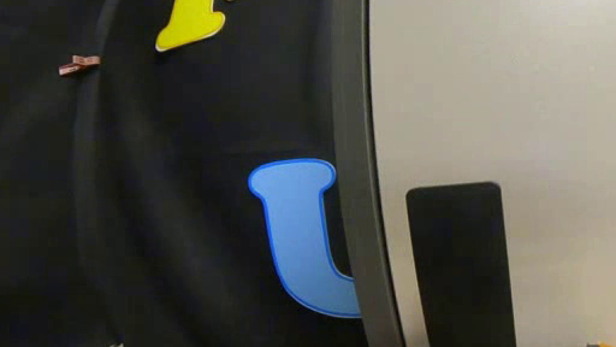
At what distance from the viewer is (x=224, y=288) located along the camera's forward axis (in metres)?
0.722

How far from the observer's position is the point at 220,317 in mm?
726

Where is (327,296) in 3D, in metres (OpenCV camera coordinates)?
(0.019, 0.222, 0.613)

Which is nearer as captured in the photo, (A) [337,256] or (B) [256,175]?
(A) [337,256]

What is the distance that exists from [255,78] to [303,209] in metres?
0.284

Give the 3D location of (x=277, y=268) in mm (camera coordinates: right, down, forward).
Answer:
(-62, 178, 666)

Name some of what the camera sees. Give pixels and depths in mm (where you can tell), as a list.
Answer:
- black cloth booth wall (203, 219): 740 mm
- black vertical handle strip (467, 322)

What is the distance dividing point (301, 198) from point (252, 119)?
18.9 cm

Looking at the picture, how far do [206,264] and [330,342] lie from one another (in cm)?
28.2

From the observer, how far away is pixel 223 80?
2.428ft

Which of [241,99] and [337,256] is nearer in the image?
[337,256]

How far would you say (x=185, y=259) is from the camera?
0.751 meters

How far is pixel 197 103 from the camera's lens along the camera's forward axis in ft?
2.483

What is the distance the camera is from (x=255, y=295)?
698 mm

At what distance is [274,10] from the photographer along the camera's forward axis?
71.4 cm

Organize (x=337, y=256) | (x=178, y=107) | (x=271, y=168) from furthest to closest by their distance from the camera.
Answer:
(x=178, y=107)
(x=271, y=168)
(x=337, y=256)

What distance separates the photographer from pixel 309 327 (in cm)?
65.8

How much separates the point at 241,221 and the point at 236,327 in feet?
0.762
